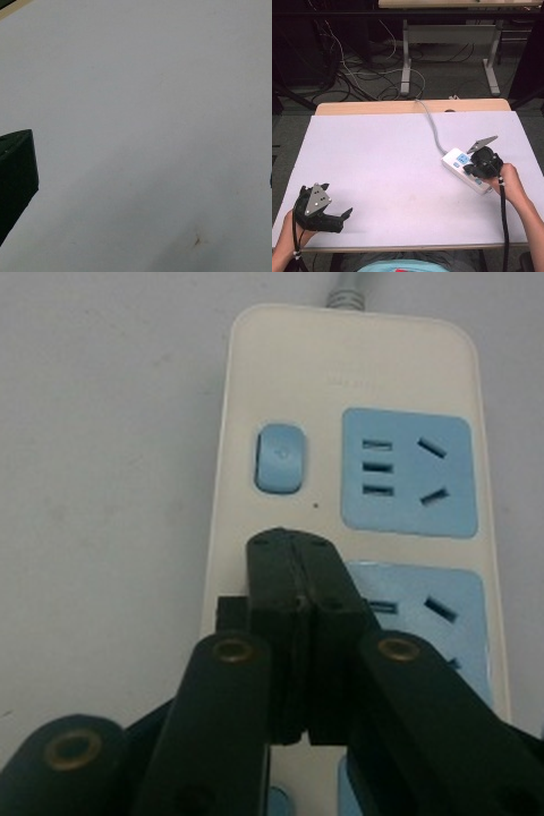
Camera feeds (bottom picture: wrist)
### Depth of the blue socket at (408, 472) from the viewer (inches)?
4.9 inches

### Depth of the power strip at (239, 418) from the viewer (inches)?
5.0 inches

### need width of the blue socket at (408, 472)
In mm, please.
34 millimeters

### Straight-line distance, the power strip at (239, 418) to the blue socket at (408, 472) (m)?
0.045 meters

